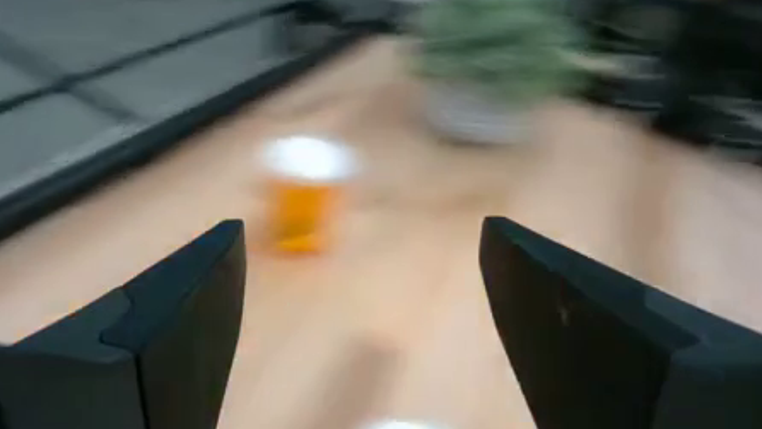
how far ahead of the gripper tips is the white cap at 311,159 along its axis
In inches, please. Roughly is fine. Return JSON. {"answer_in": 9}
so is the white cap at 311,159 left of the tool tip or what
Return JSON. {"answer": true}
